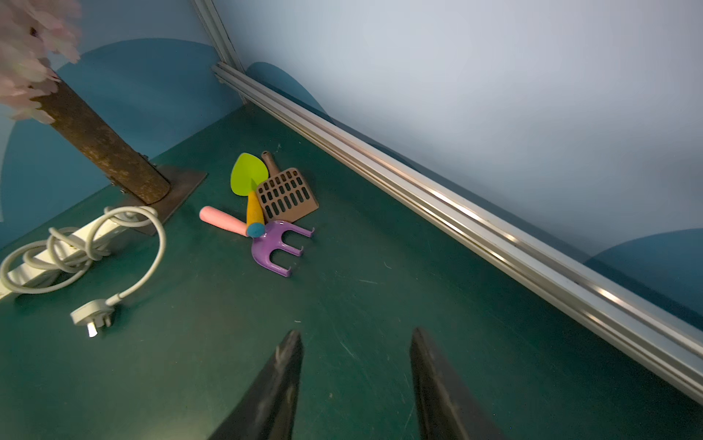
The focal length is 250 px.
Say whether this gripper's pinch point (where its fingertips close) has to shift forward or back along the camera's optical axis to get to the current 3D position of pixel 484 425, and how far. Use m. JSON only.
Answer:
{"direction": "back", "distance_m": 0.042}

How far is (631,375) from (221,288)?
466mm

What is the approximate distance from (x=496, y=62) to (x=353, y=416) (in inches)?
13.11

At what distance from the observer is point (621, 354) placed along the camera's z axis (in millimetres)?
238

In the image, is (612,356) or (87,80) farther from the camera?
(87,80)

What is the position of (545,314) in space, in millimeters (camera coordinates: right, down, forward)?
(211, 110, 269)

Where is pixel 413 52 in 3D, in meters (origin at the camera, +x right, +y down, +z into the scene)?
(0.065, -0.151, 0.261)

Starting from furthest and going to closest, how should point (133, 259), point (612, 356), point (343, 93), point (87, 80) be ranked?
1. point (87, 80)
2. point (133, 259)
3. point (343, 93)
4. point (612, 356)

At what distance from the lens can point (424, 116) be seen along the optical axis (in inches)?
11.75

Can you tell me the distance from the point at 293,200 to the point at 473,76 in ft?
1.001

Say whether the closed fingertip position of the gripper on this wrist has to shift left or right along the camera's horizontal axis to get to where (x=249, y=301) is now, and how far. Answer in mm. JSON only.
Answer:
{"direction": "left", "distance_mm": 140}

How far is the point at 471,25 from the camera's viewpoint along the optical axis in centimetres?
20.8

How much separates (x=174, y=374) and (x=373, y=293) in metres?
0.256

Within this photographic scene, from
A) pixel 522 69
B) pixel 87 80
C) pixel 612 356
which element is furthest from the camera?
pixel 87 80

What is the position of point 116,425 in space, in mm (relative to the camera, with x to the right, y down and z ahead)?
(-262, 227, 274)

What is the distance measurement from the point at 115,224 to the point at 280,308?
31.0 cm

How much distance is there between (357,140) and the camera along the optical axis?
367 mm

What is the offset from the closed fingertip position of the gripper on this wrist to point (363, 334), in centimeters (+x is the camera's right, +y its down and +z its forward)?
(1.3, 8.8, 19.2)

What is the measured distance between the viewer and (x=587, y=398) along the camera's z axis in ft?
0.734

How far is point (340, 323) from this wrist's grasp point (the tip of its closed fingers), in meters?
0.220

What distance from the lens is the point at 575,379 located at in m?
0.233

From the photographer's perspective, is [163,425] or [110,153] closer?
[163,425]

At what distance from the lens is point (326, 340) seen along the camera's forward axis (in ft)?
0.950

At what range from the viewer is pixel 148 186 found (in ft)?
1.520

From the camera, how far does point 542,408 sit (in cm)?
22.5

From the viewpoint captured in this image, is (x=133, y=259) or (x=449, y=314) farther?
(x=133, y=259)

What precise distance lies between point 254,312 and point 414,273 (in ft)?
0.709
